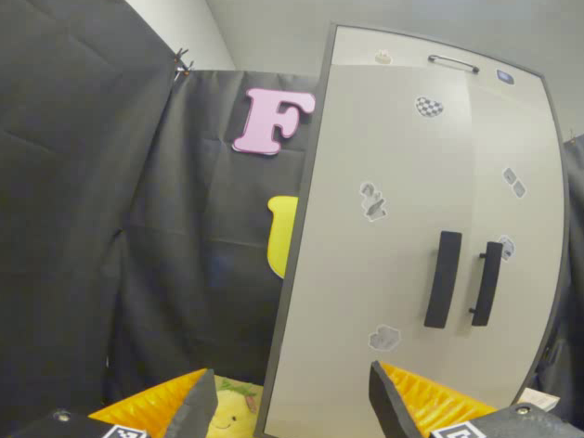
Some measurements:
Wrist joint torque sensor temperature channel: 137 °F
I want to know how far the spot at (47, 215) is from the camera. -> I'd say 64.8 centimetres.
Find which of the shoe cabinet @ (405, 239) and the spot @ (233, 424) lies farther from the camera. -> That's the spot @ (233, 424).
What distance is there between the spot at (232, 90) and the spot at (51, 136)? -> It comes to 80.6 centimetres.
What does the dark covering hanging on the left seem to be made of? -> It seems to be made of black fabric.
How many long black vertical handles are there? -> Two handles
So how far away from us is the spot at (141, 96) in this picture? -> Roughly 101.8 centimetres.
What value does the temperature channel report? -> The temperature channel reports 137 °F.
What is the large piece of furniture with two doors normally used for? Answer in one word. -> Storage
